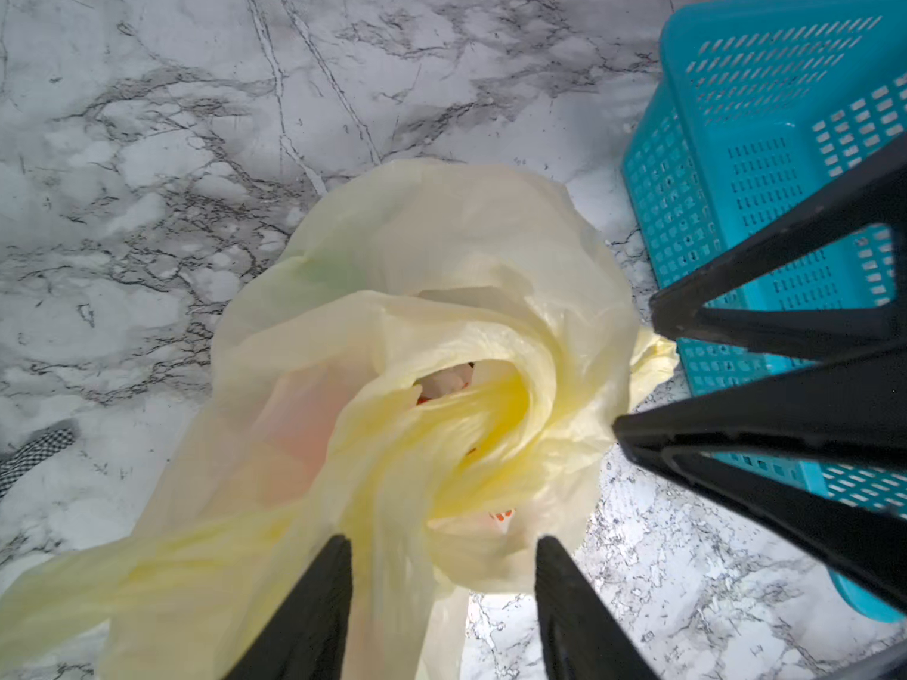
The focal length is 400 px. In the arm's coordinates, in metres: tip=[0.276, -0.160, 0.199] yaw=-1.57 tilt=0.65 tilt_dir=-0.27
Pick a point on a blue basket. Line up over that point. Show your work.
Blue basket: pixel (802, 73)
Where the gripper would land: (383, 451)
Gap right in the image ~ 0.318 m
Gap up in the image ~ 0.269 m
Image right, in the arm's axes = (cos(yaw), sin(yaw)) = (cos(-1.57), sin(-1.57)) = (0.001, -1.000)
Image up, in the arm's axes = (-sin(yaw), cos(yaw)) = (1.000, 0.001)
Move = gap right * image right + gap up * image up = 0.318 * (0.001, -1.000) + 0.269 * (1.000, 0.001) = (0.269, -0.318) m
Goal = tip + move = (0.276, -0.160) + (0.269, -0.318) = (0.545, -0.478) m
Distance to move = sqrt(0.269**2 + (-0.318)**2) = 0.417 m
Lined up before moving (within 0.02 m)? 0.417 >= 0.02, so no
